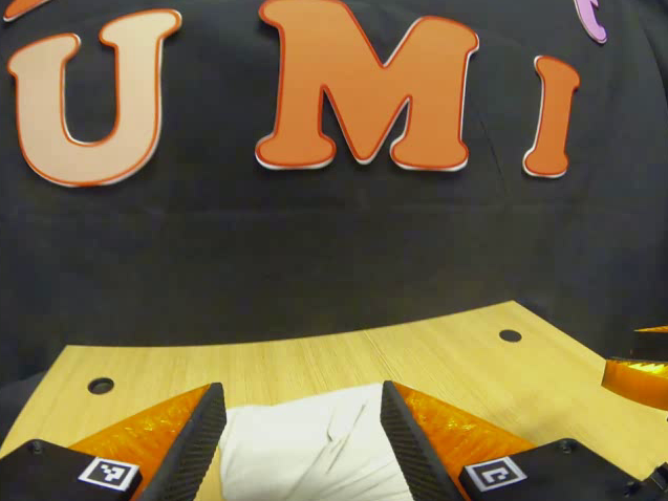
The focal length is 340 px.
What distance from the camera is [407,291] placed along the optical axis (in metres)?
0.61

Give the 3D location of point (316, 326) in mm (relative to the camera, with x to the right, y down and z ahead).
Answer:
(-31, 157, 594)

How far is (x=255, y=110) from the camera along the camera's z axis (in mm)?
410

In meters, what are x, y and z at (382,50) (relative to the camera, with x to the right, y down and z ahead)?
(0.078, -0.328, 0.406)

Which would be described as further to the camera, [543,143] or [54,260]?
[543,143]

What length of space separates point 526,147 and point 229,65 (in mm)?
547

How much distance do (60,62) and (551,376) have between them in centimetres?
104.6

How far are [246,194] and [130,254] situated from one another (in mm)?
212

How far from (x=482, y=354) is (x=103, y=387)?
746 mm

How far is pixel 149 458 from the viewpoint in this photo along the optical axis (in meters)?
0.08

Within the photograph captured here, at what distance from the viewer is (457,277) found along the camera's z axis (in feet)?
2.04

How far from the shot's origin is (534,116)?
1.711 ft

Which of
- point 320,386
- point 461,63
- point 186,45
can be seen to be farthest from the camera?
point 320,386

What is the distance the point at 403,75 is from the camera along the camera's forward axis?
42.7cm

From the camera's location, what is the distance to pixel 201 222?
45.8cm

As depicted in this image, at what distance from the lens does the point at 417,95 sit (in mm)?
446

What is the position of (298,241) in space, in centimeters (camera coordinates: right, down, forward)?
(-5.4, -1.5, 51.0)

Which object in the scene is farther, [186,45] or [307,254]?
[307,254]

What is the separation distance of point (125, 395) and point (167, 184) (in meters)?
0.43

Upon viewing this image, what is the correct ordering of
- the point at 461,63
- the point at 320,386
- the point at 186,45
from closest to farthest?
the point at 186,45
the point at 461,63
the point at 320,386

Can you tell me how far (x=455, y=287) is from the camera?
63.5 centimetres

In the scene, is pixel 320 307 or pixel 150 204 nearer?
pixel 150 204

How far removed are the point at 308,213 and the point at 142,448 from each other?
1.430 ft
